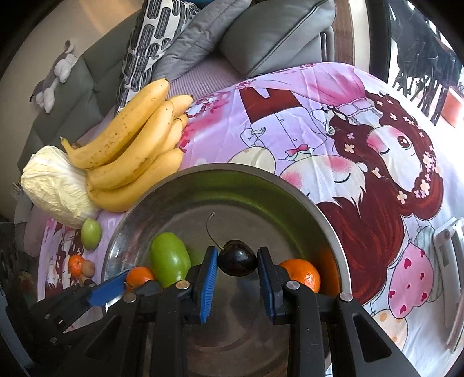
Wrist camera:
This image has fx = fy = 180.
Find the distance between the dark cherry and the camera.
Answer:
It's about 11.1 centimetres away.
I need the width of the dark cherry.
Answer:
The dark cherry: about 2.7 centimetres.
